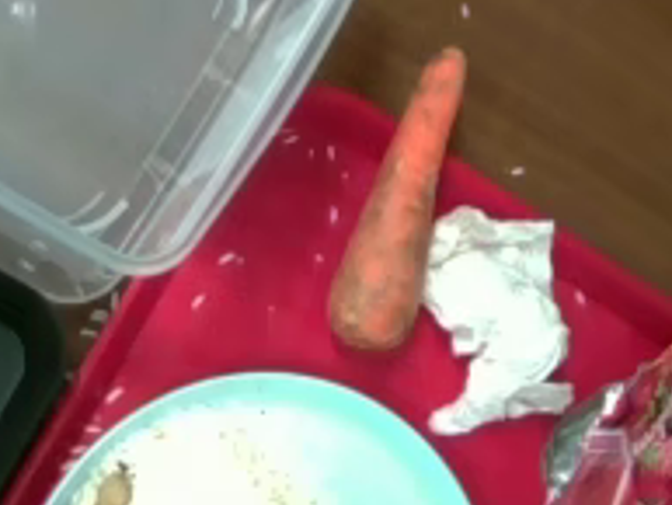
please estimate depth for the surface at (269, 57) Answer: 43.0 centimetres.
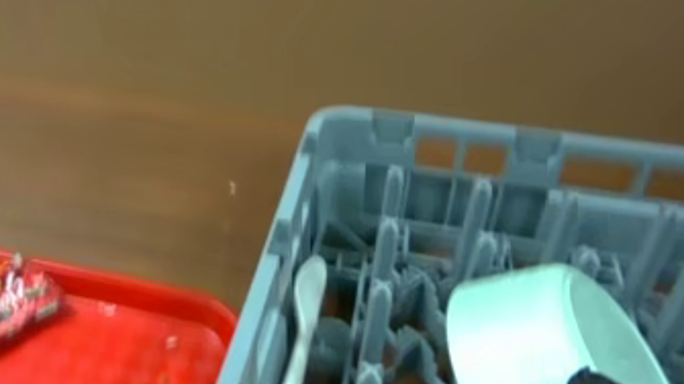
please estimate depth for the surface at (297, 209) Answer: 37.4 centimetres.
